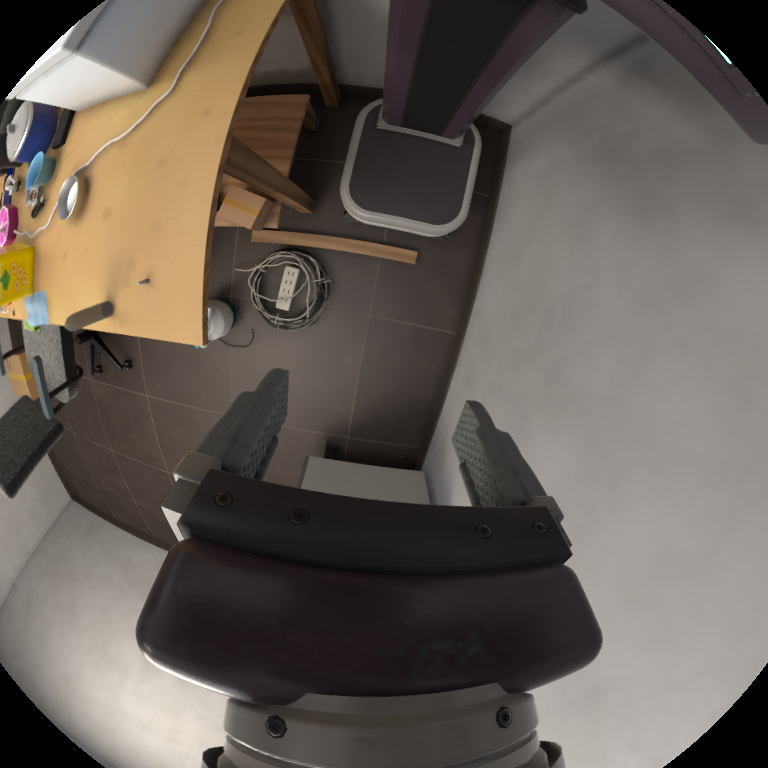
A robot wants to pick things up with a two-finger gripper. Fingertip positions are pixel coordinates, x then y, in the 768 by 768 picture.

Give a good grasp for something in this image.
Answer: [[78, 302], [83, 337]]

